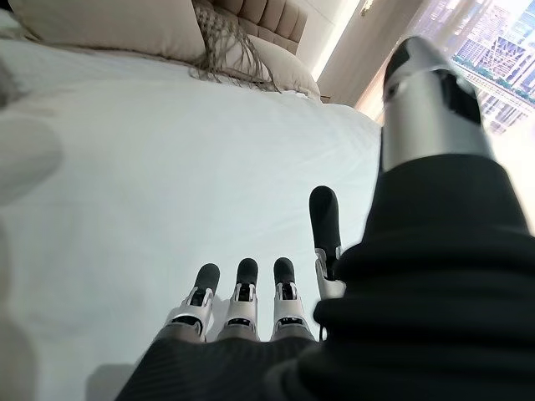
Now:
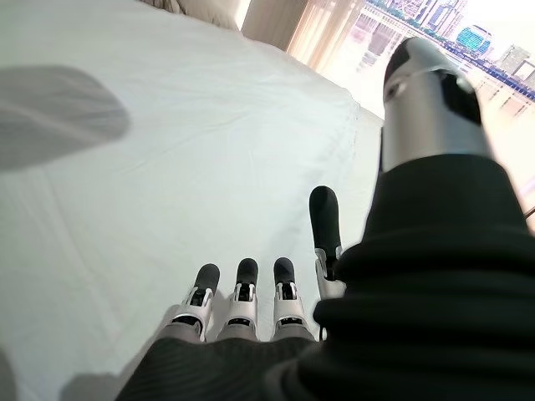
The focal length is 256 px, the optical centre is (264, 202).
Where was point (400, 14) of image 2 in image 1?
[489, 74]
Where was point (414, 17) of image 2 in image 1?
[504, 78]
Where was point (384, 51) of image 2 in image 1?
hidden
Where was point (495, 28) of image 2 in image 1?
out of view
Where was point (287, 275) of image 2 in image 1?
on the gripper
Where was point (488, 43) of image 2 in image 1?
out of view
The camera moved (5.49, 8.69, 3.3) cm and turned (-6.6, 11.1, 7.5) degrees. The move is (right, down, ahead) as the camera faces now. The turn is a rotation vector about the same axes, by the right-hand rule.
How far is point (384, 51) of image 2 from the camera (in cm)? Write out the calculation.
In image 1: hidden, so can't triangulate
Depth ≈ 205.3 cm
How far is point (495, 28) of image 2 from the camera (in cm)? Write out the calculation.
In image 1: out of view, so can't triangulate
Depth ≈ 163.3 cm
